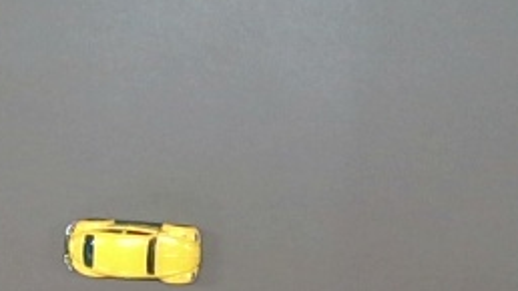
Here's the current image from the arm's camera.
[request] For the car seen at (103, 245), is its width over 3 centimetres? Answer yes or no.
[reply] Yes
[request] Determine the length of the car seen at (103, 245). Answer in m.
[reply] 0.108 metres
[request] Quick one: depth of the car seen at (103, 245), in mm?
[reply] 610 millimetres
